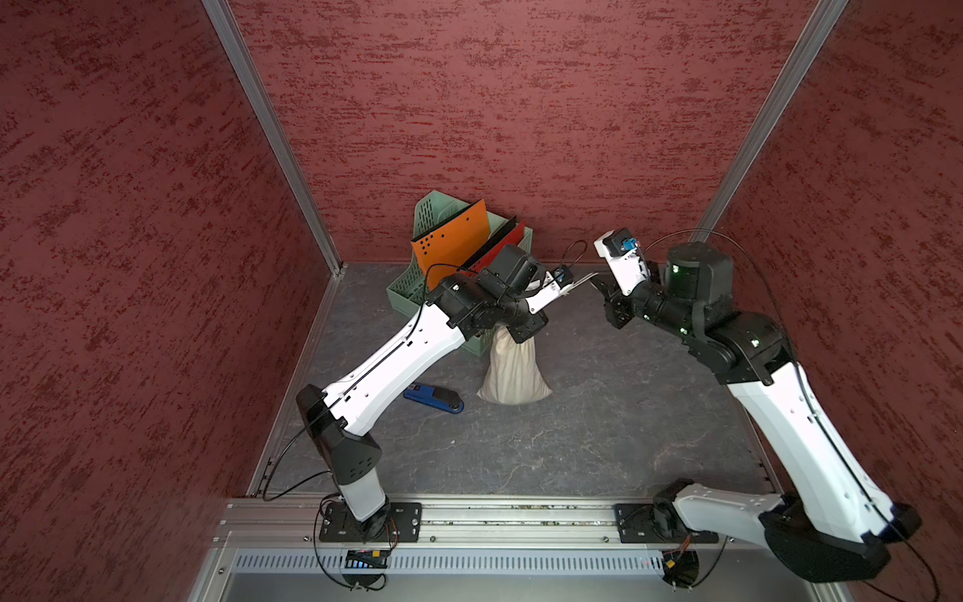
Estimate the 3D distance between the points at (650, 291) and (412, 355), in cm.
33.9
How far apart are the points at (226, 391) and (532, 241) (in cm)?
77.5
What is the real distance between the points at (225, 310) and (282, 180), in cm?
39.8
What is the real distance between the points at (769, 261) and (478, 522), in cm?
91.6
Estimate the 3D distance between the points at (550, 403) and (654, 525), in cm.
32.7
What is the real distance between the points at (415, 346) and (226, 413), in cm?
58.0
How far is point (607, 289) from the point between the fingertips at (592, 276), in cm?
3.9
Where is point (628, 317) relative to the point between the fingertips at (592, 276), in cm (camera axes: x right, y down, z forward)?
3.7, 6.8, -7.1
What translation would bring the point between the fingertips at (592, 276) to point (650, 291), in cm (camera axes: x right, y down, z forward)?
5.0, 2.9, -11.8
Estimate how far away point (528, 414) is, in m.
0.908
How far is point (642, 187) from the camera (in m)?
1.040
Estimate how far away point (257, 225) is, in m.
0.858
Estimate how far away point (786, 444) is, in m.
0.407
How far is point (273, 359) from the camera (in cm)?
94.1
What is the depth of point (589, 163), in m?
0.980
